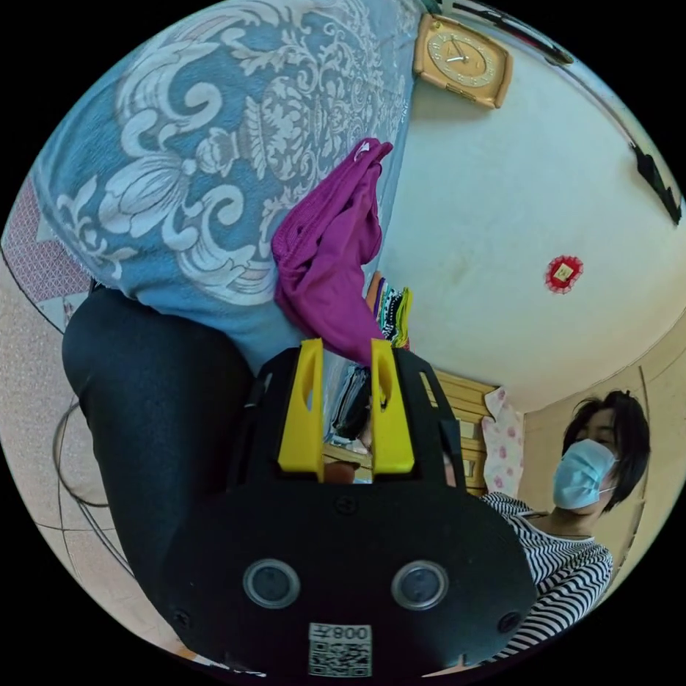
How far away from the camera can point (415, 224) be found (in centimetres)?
122.0

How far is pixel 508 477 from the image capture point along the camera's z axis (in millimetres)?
1821

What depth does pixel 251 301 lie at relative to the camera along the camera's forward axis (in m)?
0.155

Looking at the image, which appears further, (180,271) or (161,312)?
(161,312)

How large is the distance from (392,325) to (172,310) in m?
1.329

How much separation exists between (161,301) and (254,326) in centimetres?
8.2

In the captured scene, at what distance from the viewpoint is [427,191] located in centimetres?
99.7

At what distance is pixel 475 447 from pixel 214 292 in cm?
299.8

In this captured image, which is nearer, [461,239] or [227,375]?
[227,375]

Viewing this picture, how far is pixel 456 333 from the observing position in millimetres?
1996

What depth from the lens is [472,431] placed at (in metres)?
2.230

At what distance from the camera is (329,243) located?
20.1cm

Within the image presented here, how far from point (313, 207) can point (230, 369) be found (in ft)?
0.605

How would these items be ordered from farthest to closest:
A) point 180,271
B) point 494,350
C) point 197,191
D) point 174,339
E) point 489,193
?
point 494,350 > point 489,193 > point 174,339 > point 180,271 > point 197,191

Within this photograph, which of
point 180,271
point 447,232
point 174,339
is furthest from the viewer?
point 447,232

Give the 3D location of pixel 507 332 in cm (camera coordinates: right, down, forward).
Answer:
(164.6, -11.6, 168.0)

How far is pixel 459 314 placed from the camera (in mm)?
1758

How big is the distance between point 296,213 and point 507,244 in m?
1.551

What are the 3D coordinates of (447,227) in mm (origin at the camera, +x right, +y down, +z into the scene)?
(694, -770, 1149)

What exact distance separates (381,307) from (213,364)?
53.23 inches

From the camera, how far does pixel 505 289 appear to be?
1.336 metres

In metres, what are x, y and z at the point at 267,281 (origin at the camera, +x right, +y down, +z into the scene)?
(-0.065, -0.053, 0.167)
